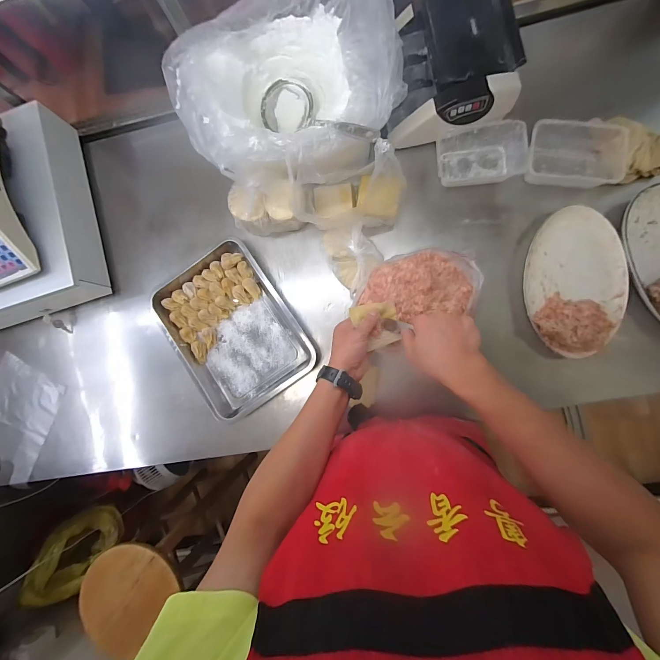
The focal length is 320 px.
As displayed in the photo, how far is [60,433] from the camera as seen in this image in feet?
2.458

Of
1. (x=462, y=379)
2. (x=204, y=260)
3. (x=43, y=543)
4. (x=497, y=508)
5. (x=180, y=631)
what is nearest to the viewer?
(x=180, y=631)

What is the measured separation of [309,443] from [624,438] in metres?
1.547

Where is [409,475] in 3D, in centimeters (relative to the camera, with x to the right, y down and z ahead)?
(8.8, 16.2, 35.5)

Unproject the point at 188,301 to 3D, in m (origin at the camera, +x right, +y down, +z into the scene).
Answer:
(-0.314, -0.064, 0.709)

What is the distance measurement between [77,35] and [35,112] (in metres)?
1.220

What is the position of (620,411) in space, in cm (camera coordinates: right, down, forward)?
(121.1, 34.1, 133.1)

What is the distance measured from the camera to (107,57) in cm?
148.4

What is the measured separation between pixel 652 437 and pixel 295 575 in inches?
66.04

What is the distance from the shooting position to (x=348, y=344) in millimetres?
495

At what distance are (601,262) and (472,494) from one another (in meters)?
0.571

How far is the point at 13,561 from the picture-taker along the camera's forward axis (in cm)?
95.3

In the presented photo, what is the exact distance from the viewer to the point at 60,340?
2.449 ft

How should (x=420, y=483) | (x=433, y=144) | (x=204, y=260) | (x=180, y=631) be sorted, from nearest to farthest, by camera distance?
1. (x=180, y=631)
2. (x=420, y=483)
3. (x=433, y=144)
4. (x=204, y=260)

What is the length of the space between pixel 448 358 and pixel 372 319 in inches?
5.70

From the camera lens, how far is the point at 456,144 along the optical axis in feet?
2.163

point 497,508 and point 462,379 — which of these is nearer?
point 497,508

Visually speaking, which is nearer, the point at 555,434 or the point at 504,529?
the point at 504,529

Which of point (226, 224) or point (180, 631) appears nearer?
point (180, 631)

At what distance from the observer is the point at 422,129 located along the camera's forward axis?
0.626 m

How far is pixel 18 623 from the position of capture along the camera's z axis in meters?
0.980

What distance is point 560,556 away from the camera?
0.837ft

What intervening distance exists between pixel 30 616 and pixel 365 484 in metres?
1.384
